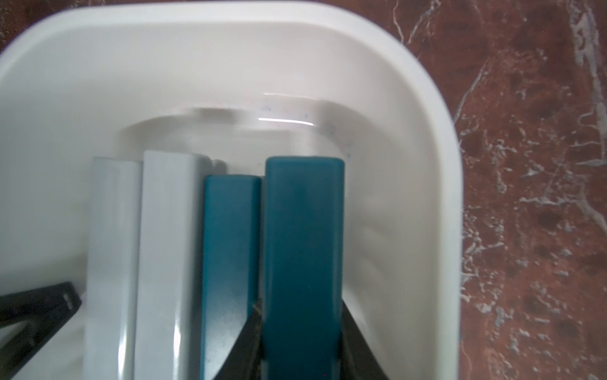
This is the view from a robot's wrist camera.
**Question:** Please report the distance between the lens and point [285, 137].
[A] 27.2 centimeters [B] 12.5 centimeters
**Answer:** B

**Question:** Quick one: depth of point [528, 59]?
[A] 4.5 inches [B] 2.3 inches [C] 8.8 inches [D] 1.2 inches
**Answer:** A

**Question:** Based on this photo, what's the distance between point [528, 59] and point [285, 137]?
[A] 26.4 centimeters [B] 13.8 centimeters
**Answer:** B

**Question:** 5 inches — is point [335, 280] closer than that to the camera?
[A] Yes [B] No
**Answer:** A

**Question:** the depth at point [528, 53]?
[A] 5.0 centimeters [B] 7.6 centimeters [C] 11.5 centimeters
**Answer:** C

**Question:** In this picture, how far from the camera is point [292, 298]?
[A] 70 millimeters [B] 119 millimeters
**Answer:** A

